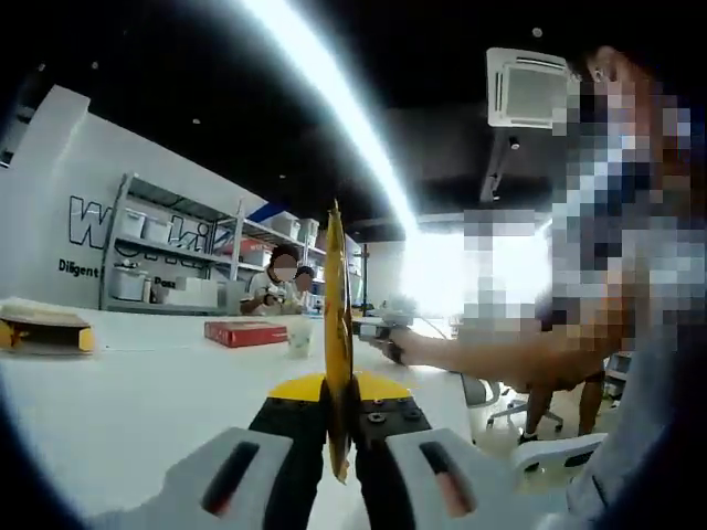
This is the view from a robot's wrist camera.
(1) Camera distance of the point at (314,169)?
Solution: About 310.6 cm.
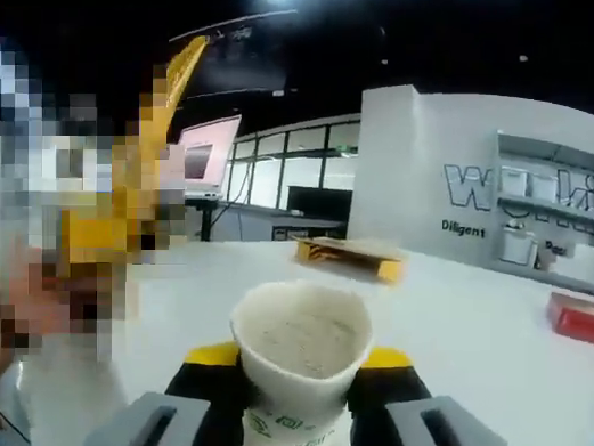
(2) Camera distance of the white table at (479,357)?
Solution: About 17.8 cm.
